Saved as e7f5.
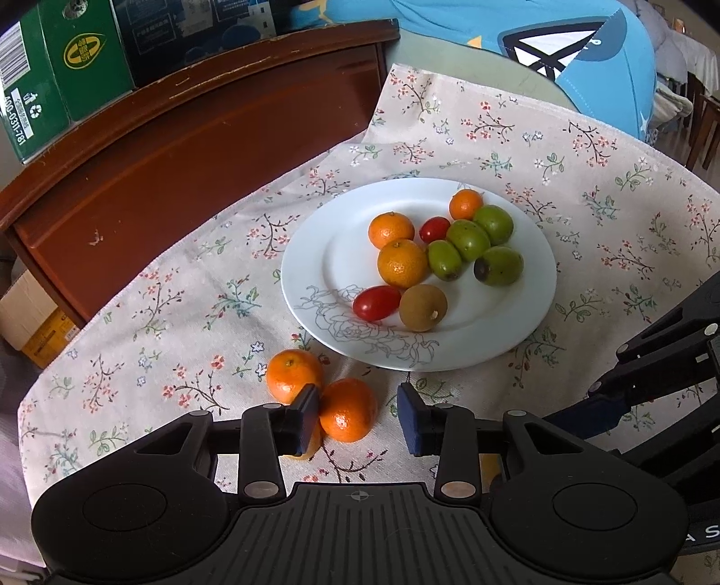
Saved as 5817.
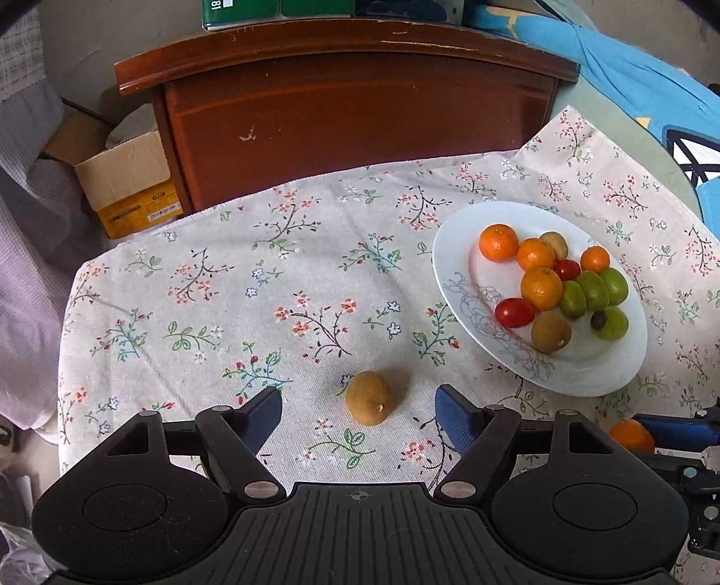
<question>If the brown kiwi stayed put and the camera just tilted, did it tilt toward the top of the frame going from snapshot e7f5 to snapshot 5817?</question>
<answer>Yes</answer>
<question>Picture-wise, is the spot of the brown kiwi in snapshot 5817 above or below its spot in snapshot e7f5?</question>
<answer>Below</answer>
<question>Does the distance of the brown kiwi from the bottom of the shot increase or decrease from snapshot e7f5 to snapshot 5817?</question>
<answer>Decrease</answer>
